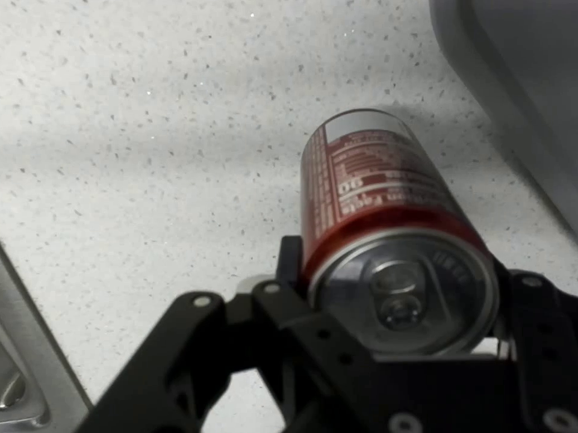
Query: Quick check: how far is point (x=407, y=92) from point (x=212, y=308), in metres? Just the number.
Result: 0.158
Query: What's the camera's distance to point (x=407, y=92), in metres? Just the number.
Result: 0.220
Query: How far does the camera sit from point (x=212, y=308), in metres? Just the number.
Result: 0.114
